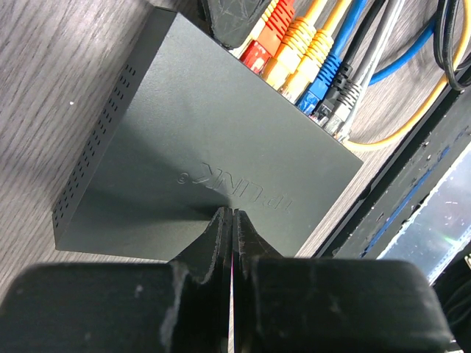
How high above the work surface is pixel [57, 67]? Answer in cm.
~0.0 centimeters

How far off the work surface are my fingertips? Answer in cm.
~2.8 centimeters

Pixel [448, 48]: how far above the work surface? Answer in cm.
~2.5 centimeters

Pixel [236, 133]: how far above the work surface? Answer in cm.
~2.8 centimeters

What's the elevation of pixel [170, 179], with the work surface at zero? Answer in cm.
~2.7 centimeters

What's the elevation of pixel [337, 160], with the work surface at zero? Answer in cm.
~2.9 centimeters

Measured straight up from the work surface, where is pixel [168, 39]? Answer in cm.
~2.8 centimeters

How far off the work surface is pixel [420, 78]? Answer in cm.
~0.0 centimeters

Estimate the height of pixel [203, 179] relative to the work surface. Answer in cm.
~2.7 centimeters

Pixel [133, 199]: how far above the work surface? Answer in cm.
~2.6 centimeters

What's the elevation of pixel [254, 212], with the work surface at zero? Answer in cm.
~2.7 centimeters

